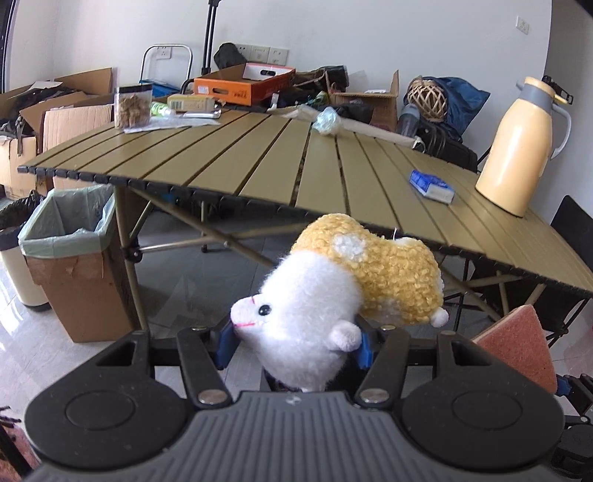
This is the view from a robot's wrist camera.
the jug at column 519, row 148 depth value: 40.6 cm
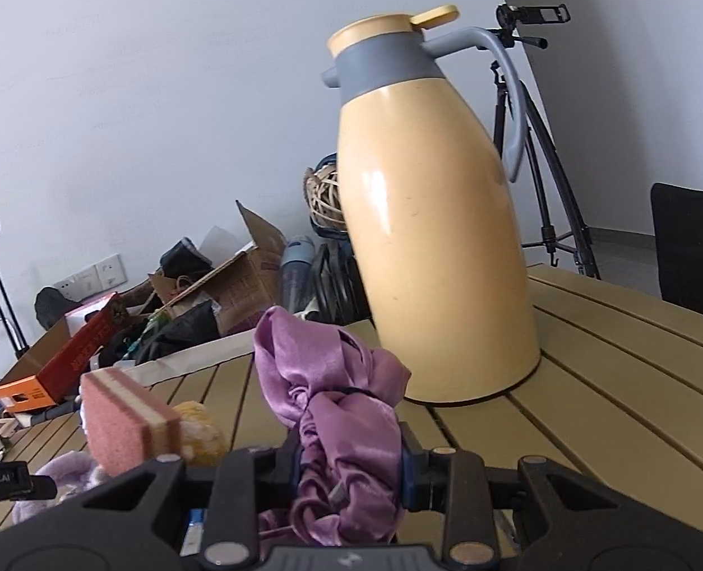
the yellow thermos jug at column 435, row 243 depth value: 28.9 cm
